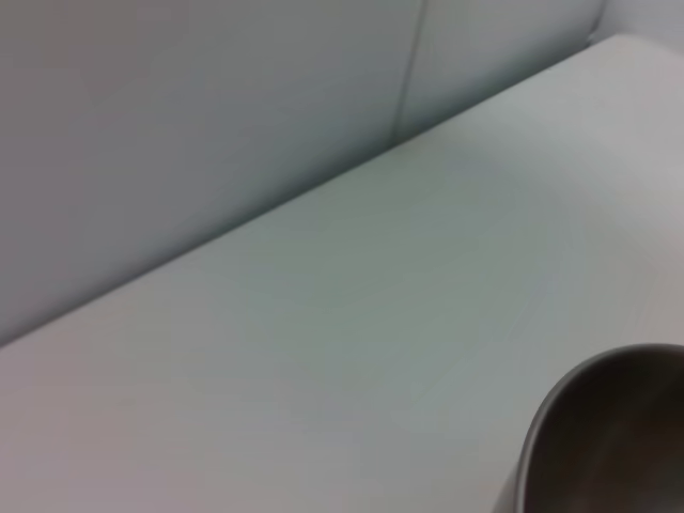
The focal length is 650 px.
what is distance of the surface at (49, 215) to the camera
33.1 cm or so.

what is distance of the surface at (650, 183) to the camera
52.3 cm or so.

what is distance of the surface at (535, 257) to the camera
44.2 cm or so.

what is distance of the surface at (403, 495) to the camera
30.9 cm or so.

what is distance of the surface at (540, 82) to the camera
62.5 cm or so.

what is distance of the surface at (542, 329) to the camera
39.5 cm or so.

